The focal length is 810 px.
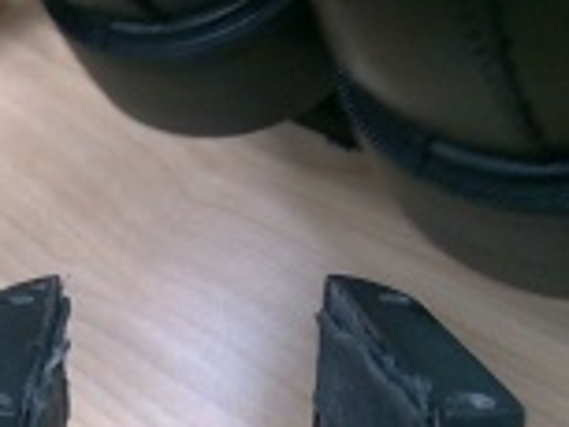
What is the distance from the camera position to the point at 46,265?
303mm

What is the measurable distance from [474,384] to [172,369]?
19.1cm

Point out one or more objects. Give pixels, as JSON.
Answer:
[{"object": "black toes", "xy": [459, 61]}]

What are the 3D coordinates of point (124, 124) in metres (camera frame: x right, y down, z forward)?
(-0.069, -0.038, 0.345)

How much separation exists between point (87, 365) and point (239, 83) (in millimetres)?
136

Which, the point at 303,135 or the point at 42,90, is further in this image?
the point at 42,90

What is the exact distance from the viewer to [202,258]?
0.948ft

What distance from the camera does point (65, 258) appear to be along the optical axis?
0.303m

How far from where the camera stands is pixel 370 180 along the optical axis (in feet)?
0.972

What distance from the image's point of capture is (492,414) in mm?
77

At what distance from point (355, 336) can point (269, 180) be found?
0.693ft

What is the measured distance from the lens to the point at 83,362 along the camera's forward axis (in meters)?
0.269

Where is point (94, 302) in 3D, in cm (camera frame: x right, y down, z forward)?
(-6.9, 3.2, 28.6)

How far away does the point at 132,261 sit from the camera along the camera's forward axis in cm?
29.5

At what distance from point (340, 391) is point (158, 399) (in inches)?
6.48

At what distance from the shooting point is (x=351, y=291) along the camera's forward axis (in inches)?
4.05

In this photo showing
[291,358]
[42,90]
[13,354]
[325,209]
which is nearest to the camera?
[13,354]

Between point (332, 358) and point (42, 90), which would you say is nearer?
point (332, 358)
